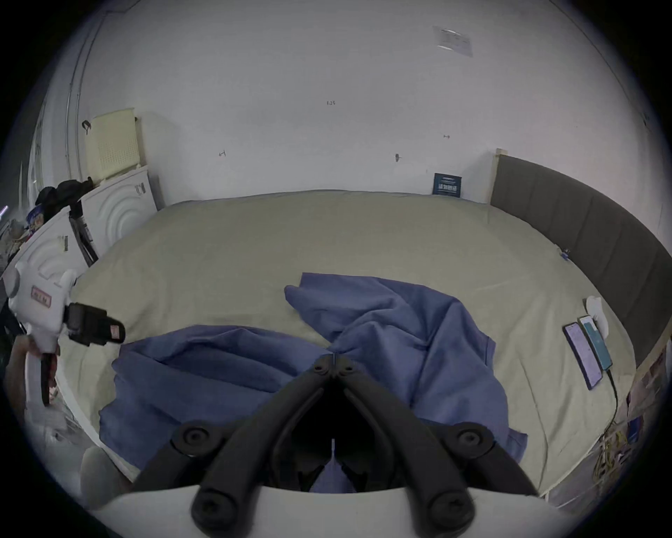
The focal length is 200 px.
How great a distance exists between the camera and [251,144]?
0.880m

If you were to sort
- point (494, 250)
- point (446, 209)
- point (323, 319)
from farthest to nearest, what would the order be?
point (446, 209)
point (494, 250)
point (323, 319)

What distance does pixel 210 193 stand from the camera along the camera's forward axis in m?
1.038

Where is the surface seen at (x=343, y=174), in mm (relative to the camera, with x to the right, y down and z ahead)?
(37, -495, 967)

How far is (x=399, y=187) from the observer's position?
0.984 metres

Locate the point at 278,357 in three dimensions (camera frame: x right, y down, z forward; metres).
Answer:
(-0.063, 0.096, 0.199)

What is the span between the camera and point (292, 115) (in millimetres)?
796

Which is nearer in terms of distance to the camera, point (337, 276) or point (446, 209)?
point (337, 276)

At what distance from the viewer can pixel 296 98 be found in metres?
0.741

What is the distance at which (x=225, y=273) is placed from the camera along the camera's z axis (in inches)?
15.10

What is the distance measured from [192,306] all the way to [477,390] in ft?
1.499

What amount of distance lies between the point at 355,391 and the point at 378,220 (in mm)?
583

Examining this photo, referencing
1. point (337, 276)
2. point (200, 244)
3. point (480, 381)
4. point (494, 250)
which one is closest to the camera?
point (480, 381)

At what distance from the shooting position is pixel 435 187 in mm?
963

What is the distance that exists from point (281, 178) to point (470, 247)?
3.132 ft

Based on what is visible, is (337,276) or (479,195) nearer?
(337,276)

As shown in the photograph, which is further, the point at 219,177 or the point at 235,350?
the point at 219,177

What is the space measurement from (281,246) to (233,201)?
0.640m

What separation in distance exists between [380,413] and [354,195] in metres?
0.885

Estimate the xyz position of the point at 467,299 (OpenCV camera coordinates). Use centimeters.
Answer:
(24.4, 5.6, 31.4)

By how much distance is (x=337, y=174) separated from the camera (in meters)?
0.970

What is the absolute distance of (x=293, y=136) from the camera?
0.861m

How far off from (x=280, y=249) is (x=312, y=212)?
0.268m
